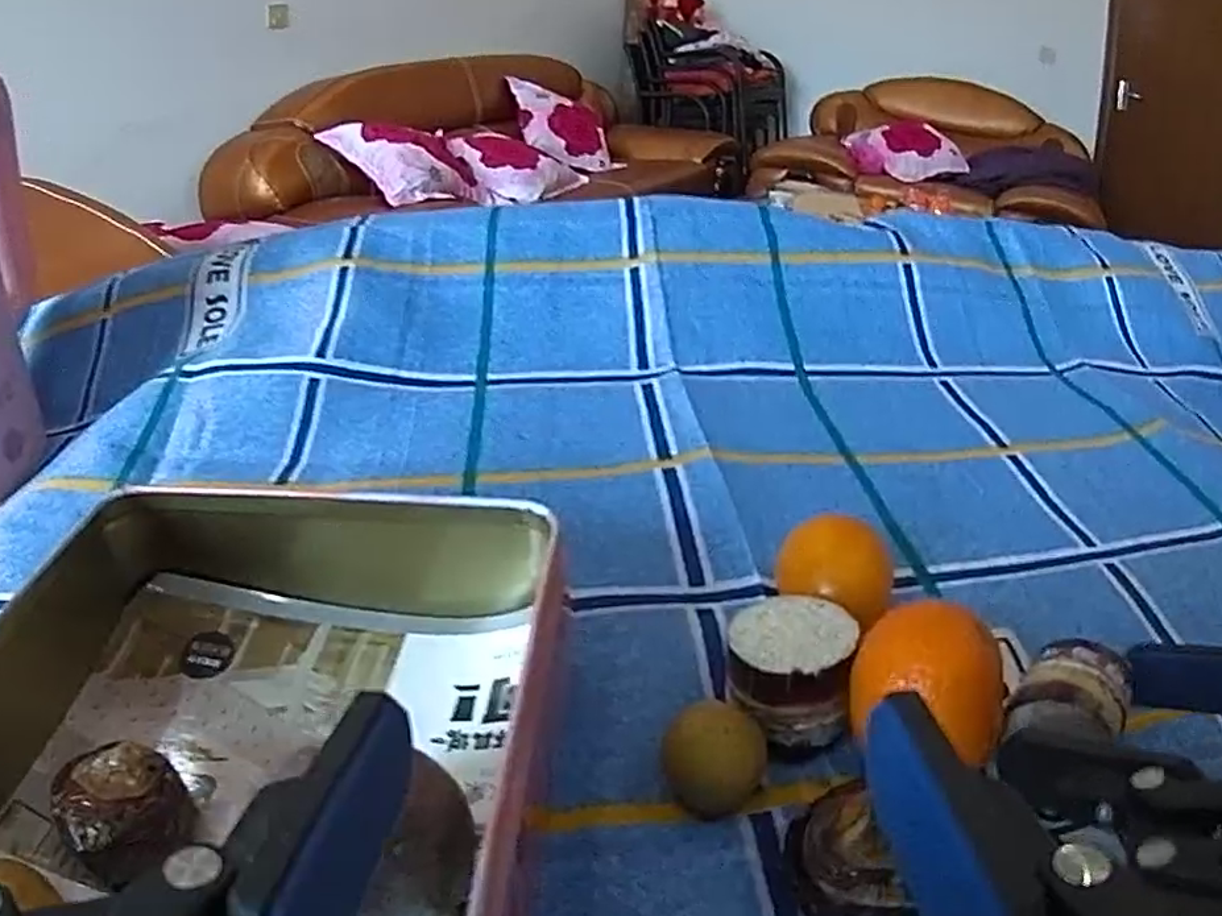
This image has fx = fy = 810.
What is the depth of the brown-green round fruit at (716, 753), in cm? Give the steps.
Physical span ≈ 2.5 cm
Edge pixels: (678, 799), (747, 716)
Apparent span = √((747 - 678)² + (799 - 716)²) = 108 px
Depth = focal length × physical span / apparent span = 810 × 2.5 / 108 = 18.8 cm
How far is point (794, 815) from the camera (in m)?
0.181
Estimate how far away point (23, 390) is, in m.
0.315
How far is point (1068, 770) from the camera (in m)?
0.149
